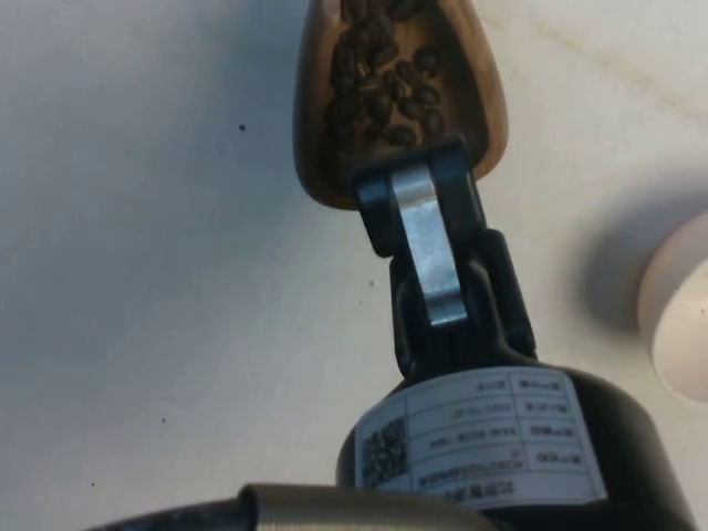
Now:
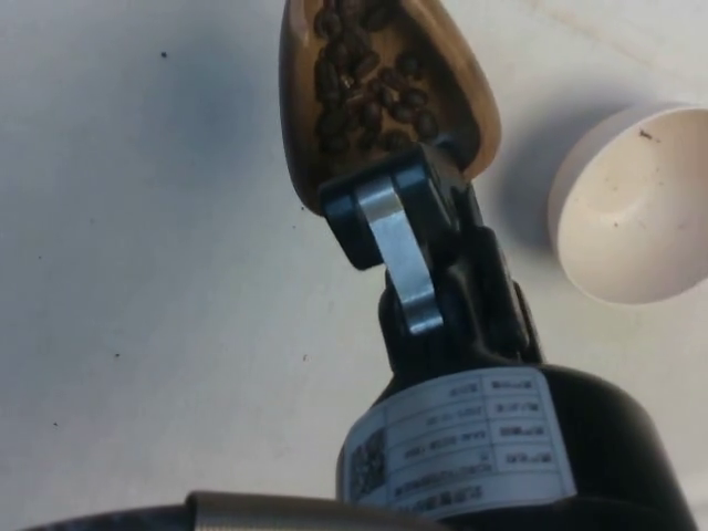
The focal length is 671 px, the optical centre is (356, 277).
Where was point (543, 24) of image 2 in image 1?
[653, 107]
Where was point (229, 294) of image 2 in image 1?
[288, 369]
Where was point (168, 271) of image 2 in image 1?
[226, 345]
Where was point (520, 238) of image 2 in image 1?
[601, 321]
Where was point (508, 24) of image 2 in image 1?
[615, 106]
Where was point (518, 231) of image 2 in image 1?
[600, 314]
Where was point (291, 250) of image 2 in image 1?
[357, 327]
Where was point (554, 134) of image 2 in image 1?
[651, 218]
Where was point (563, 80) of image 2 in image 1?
[667, 163]
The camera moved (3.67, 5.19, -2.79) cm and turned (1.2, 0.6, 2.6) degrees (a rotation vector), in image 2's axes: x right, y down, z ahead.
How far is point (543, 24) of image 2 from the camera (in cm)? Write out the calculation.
Match in image 1: (653, 107)
Lens distortion: small
With the camera's turn undone = (653, 107) rotated by (-1.2, -0.6, -2.6) degrees = (636, 110)
Parallax in x = 636 - 543 = 93 px
Pixels from centre = 636 - 356 = 280 px
Depth = (focal length * move right - pixels from centre * move ahead) / parallax = (671 * 3.67 - 280 * (-2.79)) / 93 = (2462.57 - (-781.2)) / 93 = 3243.77 / 93 = 34.9 cm
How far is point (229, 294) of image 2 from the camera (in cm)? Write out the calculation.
Match in image 1: (288, 369)
Lens distortion: small
With the camera's turn undone = (288, 369) rotated by (-1.2, -0.6, -2.6) degrees = (285, 387)
Parallax in y = 387 - 294 = 93 px
Pixels from centre = 387 - 277 = 110 px
Depth = (focal length * move down - pixels from centre * move ahead) / parallax = (671 * 5.19 - 110 * (-2.79)) / 93 = (3482.49 - (-306.9)) / 93 = 3789.39 / 93 = 40.7 cm
